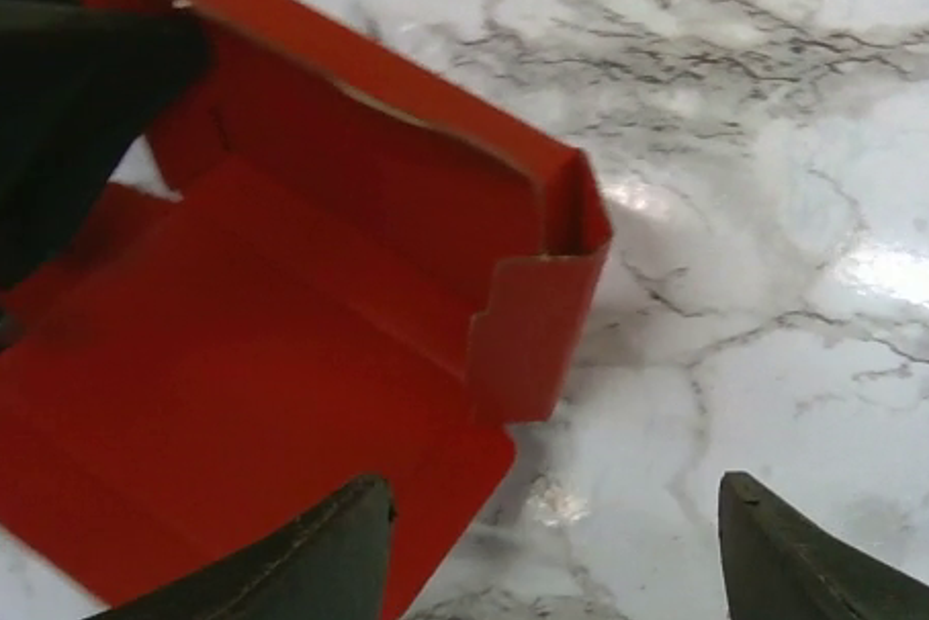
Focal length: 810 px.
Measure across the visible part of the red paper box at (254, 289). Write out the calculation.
True size ≈ 14.9 cm
Edge pixels: (93, 590), (384, 50)
Size in pixels = √((384 - 93)² + (590 - 50)²) = 613 px
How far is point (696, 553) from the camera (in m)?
0.244
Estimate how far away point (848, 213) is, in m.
0.229
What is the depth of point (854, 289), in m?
0.230
